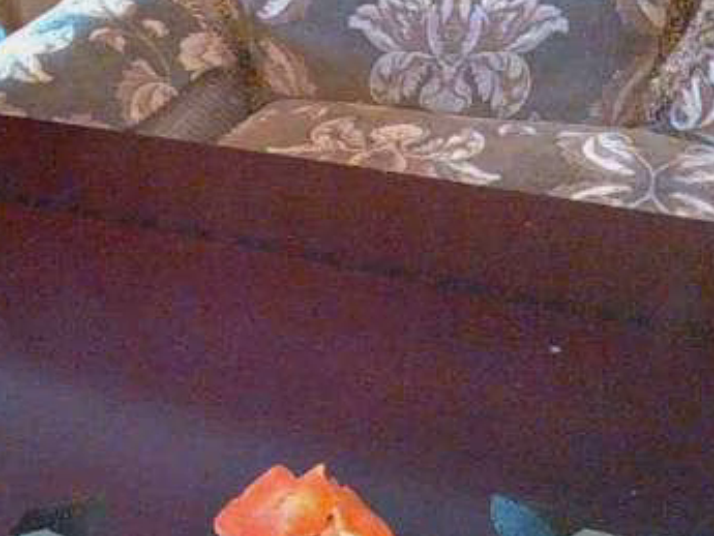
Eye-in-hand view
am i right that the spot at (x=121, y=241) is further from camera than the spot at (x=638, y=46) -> no
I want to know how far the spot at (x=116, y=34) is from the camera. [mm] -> 1169 mm
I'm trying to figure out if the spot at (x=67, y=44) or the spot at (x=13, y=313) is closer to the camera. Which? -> the spot at (x=13, y=313)
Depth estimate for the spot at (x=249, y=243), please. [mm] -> 355 mm
